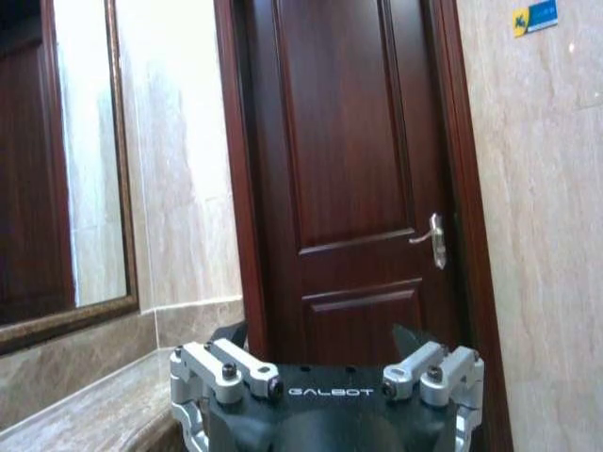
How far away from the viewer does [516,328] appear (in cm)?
95.4

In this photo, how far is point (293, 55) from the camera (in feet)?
4.061

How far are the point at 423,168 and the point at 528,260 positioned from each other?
0.398 metres

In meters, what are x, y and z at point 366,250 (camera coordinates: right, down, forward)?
(0.228, 0.060, 1.151)

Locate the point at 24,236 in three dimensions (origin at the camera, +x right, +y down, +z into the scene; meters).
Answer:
(-1.340, 0.029, 1.424)

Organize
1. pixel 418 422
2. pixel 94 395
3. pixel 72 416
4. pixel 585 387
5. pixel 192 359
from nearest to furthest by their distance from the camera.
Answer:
pixel 418 422 → pixel 192 359 → pixel 72 416 → pixel 94 395 → pixel 585 387

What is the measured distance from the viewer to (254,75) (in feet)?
4.158

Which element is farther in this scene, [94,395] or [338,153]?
[338,153]

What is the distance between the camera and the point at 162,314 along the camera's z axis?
117.3cm

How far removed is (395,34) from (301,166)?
0.516m

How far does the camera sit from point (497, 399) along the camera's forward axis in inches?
36.92

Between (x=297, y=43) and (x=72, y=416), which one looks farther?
(x=297, y=43)

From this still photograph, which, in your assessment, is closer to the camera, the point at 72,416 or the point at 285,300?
the point at 72,416

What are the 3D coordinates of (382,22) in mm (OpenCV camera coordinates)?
(290, -598, 1169)

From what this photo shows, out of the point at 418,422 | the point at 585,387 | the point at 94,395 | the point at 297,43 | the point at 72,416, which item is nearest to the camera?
the point at 418,422

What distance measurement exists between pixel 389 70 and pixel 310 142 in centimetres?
36.4

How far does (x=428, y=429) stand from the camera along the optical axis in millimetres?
112

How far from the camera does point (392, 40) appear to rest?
1158 millimetres

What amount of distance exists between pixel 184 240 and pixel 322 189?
0.563 metres

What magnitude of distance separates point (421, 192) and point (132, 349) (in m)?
1.116

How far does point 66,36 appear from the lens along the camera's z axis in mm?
1310

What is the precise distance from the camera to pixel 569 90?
94.9cm

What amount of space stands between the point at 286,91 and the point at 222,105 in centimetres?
25.9
